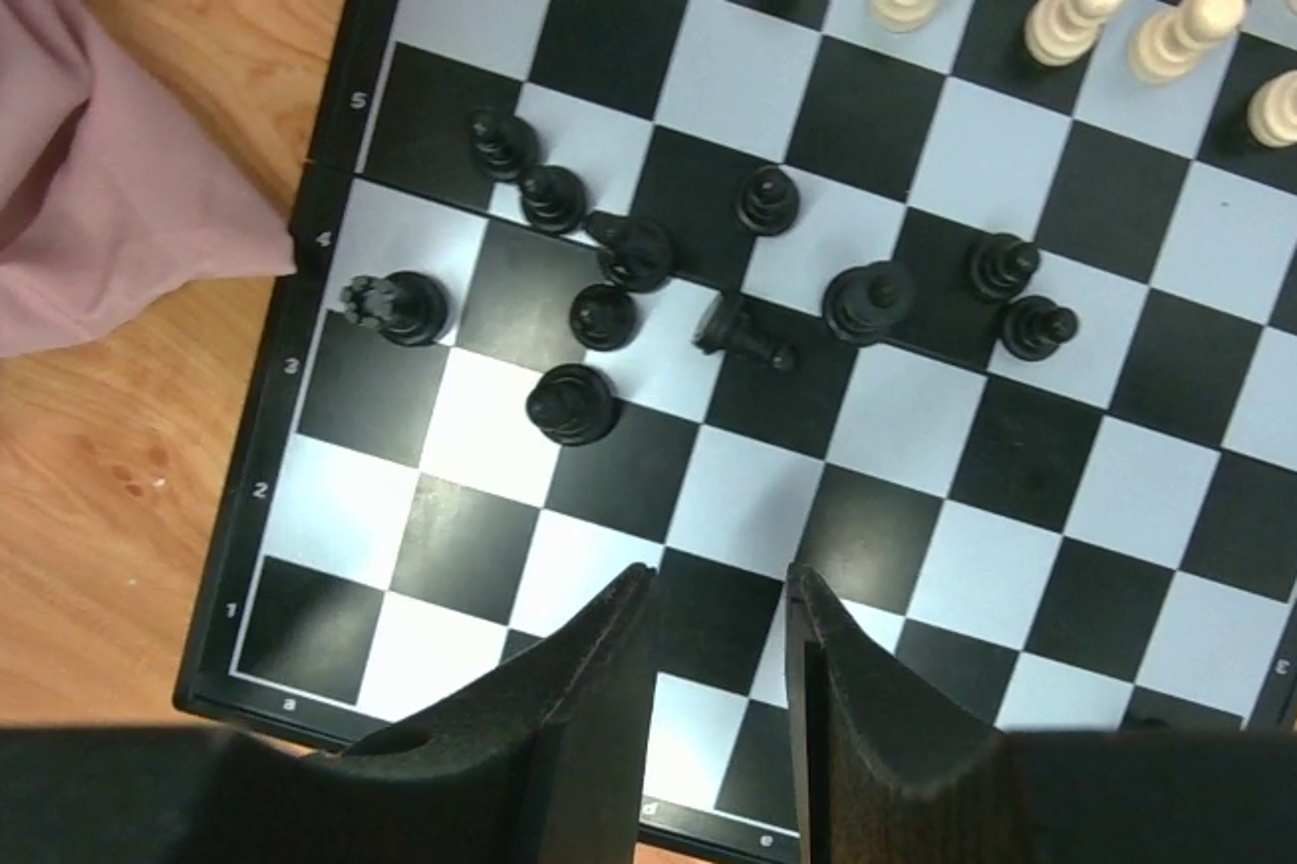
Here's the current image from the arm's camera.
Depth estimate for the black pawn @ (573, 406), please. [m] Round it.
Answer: 0.20 m
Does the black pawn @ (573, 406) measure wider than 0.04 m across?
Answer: no
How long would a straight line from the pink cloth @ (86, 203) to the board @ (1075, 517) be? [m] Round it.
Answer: 0.25 m
